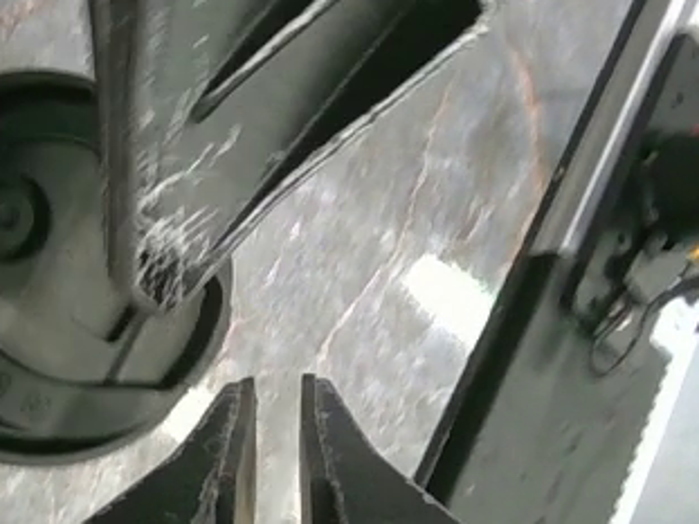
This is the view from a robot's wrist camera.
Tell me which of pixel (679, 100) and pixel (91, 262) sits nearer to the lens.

pixel (91, 262)

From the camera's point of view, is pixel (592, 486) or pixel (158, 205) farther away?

pixel (592, 486)

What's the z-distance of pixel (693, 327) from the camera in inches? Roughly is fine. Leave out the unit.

21

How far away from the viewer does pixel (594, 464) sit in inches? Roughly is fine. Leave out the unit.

18

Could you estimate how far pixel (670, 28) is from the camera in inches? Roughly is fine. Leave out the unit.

21

